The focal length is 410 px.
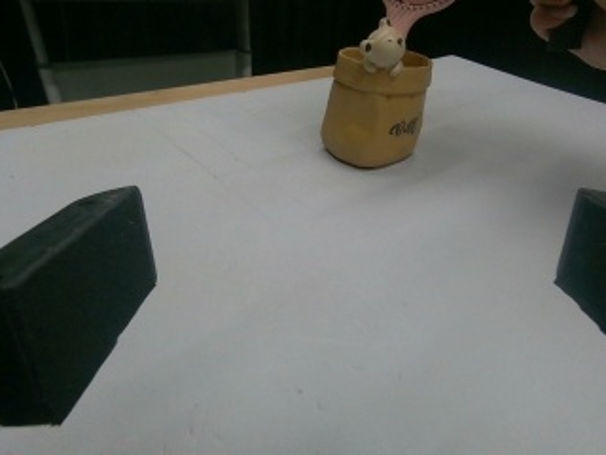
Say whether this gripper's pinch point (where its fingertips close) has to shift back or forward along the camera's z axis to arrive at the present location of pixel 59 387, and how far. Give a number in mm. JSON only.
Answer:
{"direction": "back", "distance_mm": 44}

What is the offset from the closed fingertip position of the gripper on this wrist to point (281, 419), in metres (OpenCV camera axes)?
(-0.021, 0.077, 0.049)

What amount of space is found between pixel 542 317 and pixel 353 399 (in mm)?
113

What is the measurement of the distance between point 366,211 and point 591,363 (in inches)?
5.96

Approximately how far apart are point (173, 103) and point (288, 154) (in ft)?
0.523

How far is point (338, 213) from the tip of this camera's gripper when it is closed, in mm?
165

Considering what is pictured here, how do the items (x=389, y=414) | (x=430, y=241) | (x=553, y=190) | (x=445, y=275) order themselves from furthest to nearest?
(x=553, y=190) > (x=430, y=241) > (x=445, y=275) > (x=389, y=414)

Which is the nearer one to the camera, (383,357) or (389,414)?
(389,414)

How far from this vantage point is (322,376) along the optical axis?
6.75 inches

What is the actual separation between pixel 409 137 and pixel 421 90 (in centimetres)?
3.8

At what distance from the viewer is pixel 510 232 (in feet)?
0.869

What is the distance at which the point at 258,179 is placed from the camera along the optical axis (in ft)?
0.996

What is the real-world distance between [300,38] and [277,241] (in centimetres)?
194.1

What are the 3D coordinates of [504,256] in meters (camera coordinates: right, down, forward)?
(0.124, 0.018, 0.243)

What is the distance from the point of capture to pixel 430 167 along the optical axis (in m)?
0.336

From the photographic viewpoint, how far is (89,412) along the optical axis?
0.512 ft

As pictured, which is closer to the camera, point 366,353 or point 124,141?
point 366,353

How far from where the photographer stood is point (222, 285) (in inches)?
8.37

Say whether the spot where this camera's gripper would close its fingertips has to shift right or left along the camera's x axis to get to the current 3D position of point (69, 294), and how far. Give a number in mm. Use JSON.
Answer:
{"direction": "left", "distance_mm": 49}

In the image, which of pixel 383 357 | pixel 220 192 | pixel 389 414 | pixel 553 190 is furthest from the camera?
pixel 553 190

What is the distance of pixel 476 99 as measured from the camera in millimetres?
498

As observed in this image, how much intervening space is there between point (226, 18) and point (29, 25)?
71.8 centimetres

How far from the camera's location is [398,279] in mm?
222

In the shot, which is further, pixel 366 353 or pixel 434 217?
pixel 434 217

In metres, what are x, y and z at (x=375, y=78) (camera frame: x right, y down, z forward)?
(0.052, -0.105, 0.288)

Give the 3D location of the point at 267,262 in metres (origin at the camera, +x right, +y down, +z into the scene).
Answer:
(-0.019, 0.019, 0.228)

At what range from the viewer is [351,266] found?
0.229 metres
